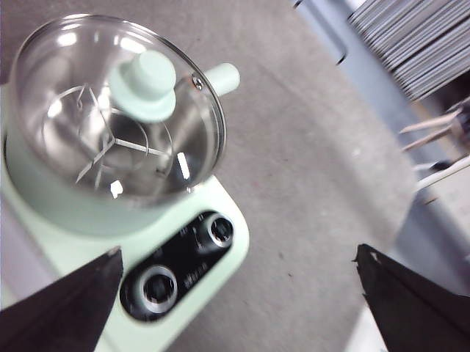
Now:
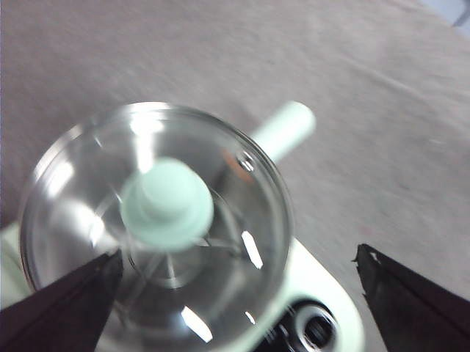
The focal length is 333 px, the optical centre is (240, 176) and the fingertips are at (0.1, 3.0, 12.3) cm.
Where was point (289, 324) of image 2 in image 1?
[198, 225]
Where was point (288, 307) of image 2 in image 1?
[198, 214]
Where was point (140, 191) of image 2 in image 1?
[137, 63]
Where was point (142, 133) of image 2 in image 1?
[128, 43]
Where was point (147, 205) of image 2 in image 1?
[140, 76]
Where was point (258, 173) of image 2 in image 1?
[204, 97]
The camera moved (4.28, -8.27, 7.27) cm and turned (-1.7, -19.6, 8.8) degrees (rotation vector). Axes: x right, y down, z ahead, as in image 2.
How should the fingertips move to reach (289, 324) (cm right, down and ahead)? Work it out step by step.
In image 1: (198, 225)
Lens distortion: small
Corrected for the turn = (198, 225) rotated by (1.7, 19.6, -8.8) degrees = (320, 213)
Disparity in y = 213 - 324 = -111 px
Pixels from centre = 213 - 176 = 37 px
Depth = (focal length * move down - pixels from centre * move ahead) / disparity = (333 * (-8.27) - 37 * 7.27) / (-111) = (-2753.91 - 268.99) / (-111) = -3022.9 / (-111) = 27.2 cm
Right of the camera = (x - centre x) * depth / focal length = (289 - 240) * 27.2 / 333 = 4.0 cm
Down from the camera = (y - centre y) * depth / focal length = (324 - 176) * 27.2 / 333 = 12.1 cm
From the fingertips = (right, down, depth) - fingertips = (4.0, 12.1, 27.2) - (0.1, 3.0, 12.3) = (3.9, 9.1, 14.9) cm
Would closing now pinch that exact spot? no
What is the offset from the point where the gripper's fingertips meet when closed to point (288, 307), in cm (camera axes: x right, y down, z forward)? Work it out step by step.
In image 1: (198, 214)
Lens distortion: small
Corrected for the turn = (198, 214) rotated by (1.7, 19.6, -8.8) degrees = (319, 202)
Disparity in y = 202 - 307 = -105 px
Pixels from centre = 202 - 176 = 26 px
Depth = (focal length * move down - pixels from centre * move ahead) / disparity = (333 * (-8.27) - 26 * 7.27) / (-105) = (-2753.91 - 189.02) / (-105) = -2942.93 / (-105) = 28.0 cm
Right of the camera = (x - centre x) * depth / focal length = (288 - 240) * 28.0 / 333 = 4.0 cm
Down from the camera = (y - centre y) * depth / focal length = (307 - 176) * 28.0 / 333 = 11.0 cm
From the fingertips = (right, down, depth) - fingertips = (4.0, 11.0, 28.0) - (0.1, 3.0, 12.3) = (3.9, 8.0, 15.7) cm
Would closing now pinch that exact spot? no
